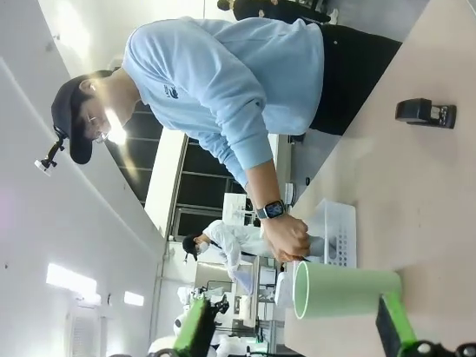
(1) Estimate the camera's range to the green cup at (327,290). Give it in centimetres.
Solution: Approximately 42.5 centimetres.
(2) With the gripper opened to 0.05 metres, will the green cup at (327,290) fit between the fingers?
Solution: No.
